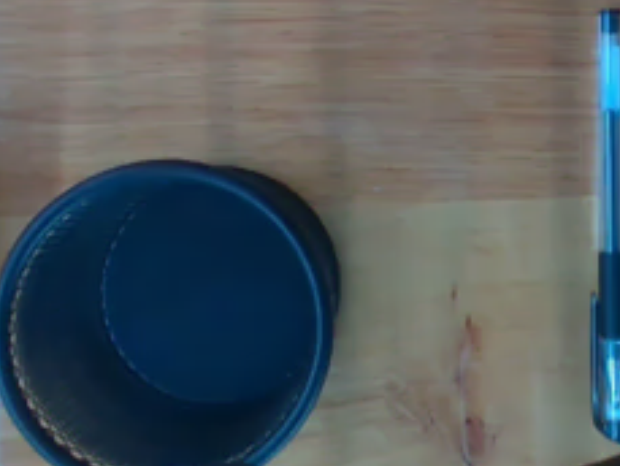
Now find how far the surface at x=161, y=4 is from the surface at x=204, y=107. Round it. 4 centimeters
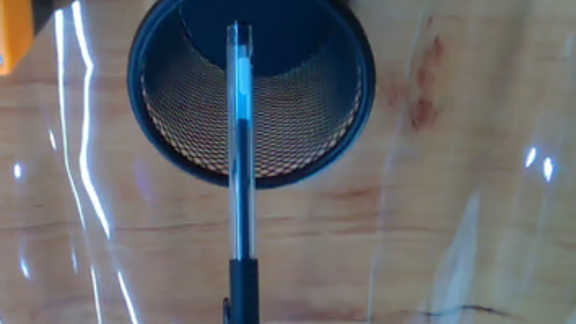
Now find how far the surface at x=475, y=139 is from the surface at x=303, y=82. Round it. 10 centimeters
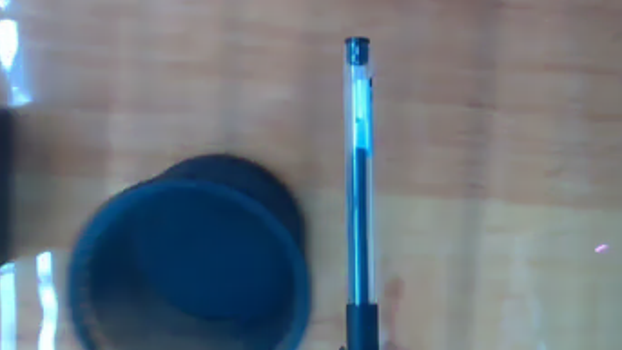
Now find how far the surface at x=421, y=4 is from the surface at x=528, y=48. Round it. 5 centimeters
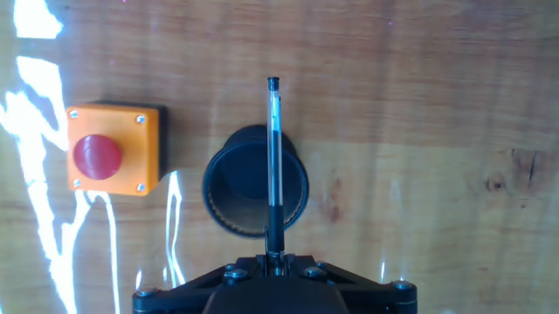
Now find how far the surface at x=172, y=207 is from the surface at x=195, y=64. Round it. 15 centimeters
